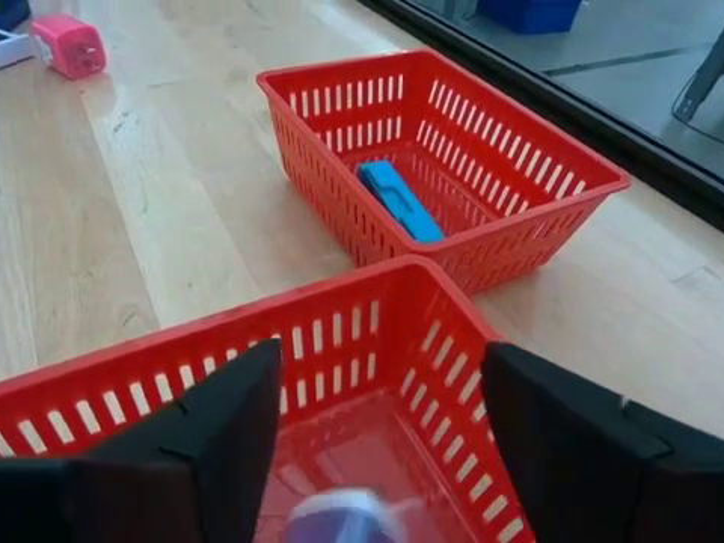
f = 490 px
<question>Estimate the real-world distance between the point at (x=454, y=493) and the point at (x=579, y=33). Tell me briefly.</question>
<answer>Roughly 3577 mm.</answer>
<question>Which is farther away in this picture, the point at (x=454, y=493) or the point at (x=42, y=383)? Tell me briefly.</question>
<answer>The more distant is the point at (x=454, y=493).</answer>
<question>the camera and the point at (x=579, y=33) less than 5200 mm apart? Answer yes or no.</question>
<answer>Yes</answer>
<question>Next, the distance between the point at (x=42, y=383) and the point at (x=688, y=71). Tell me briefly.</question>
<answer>About 3419 mm apart.</answer>
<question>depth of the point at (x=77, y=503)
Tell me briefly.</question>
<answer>I'd say 35 mm.</answer>
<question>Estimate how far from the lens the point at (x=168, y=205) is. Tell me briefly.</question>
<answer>That's 258 mm.</answer>
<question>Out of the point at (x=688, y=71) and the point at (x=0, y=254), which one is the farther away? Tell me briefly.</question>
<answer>The point at (x=688, y=71) is the more distant one.</answer>
